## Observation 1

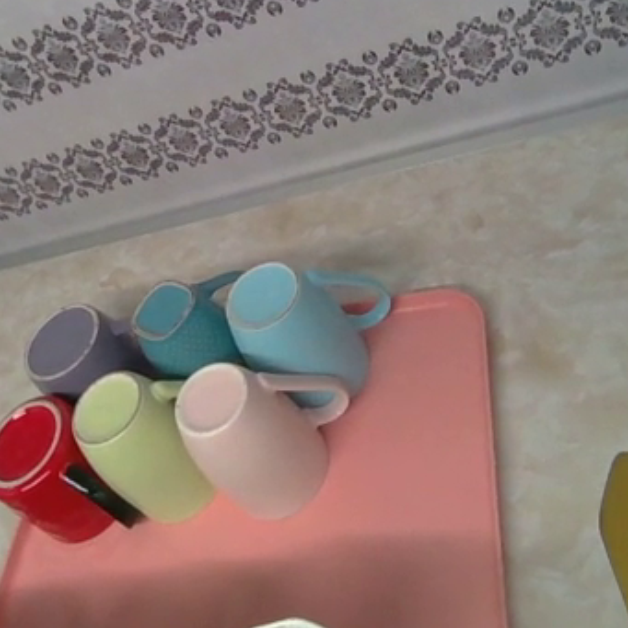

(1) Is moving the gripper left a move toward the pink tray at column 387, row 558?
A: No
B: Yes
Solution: A
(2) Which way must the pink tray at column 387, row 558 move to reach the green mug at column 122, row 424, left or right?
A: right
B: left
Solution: B
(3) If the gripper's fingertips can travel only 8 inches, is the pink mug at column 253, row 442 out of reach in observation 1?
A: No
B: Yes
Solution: B
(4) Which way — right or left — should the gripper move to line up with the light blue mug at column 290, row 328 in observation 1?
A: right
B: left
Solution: A
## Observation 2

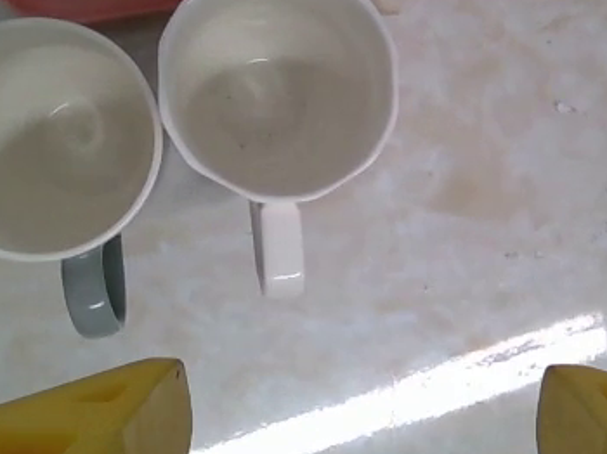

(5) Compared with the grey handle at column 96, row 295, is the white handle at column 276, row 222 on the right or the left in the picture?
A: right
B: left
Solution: A
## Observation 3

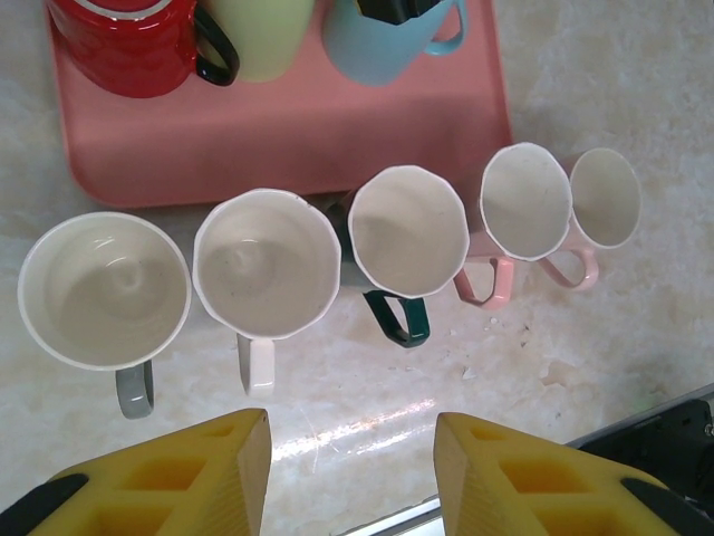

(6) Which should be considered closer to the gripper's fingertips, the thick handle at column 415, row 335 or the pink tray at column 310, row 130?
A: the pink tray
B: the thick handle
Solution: B
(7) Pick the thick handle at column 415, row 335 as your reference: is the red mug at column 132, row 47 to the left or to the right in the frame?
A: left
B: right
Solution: A
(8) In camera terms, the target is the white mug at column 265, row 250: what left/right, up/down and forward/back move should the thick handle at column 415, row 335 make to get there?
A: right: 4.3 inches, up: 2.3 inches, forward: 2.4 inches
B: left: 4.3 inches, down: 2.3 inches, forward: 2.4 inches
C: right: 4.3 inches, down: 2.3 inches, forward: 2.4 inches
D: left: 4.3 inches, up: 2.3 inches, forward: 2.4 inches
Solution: D
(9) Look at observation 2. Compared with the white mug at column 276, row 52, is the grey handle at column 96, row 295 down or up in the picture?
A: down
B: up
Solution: A
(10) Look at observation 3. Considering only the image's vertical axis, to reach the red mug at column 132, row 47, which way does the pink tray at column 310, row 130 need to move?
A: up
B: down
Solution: A
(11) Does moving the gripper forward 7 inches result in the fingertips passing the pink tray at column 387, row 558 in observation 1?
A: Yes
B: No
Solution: B
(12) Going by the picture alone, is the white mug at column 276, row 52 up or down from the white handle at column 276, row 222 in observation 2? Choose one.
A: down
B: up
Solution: B
